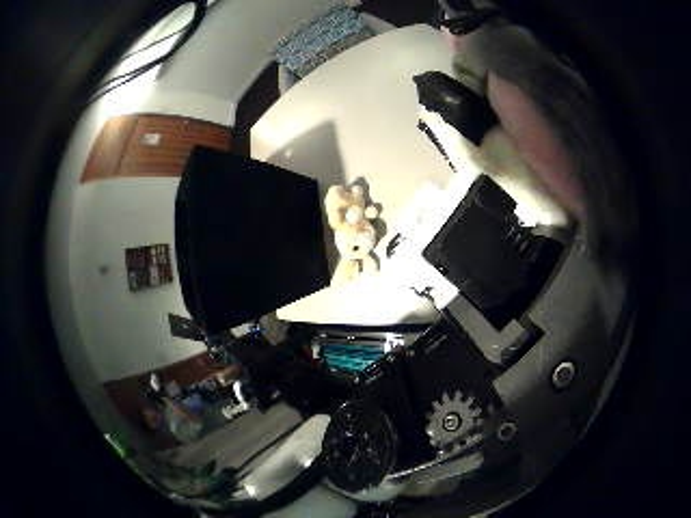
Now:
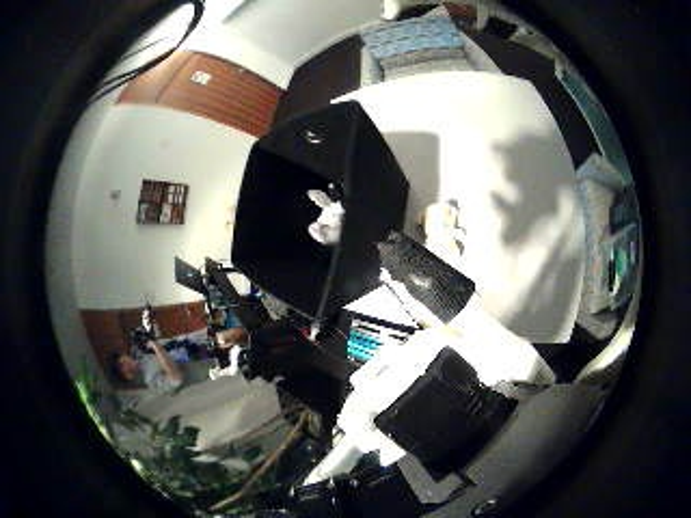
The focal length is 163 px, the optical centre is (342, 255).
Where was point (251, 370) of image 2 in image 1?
[260, 401]
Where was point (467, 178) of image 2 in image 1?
[370, 149]
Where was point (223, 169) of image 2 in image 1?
hidden
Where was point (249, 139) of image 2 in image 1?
hidden
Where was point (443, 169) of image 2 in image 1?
[345, 152]
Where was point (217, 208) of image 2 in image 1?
hidden
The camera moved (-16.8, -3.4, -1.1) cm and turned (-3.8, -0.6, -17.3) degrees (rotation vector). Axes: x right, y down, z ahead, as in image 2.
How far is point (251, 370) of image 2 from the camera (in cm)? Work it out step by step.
Match in image 1: (260, 401)
Lens distortion: too large to triangulate
Depth ~ 73.9 cm
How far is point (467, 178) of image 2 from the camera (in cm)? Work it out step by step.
Match in image 1: (370, 149)
Lens distortion: too large to triangulate
Depth ~ 30.5 cm
